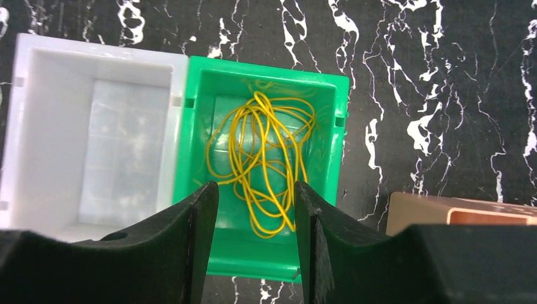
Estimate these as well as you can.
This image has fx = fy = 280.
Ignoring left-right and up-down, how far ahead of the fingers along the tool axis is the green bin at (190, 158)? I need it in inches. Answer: Around 1.8 inches
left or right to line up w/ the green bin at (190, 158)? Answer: Left
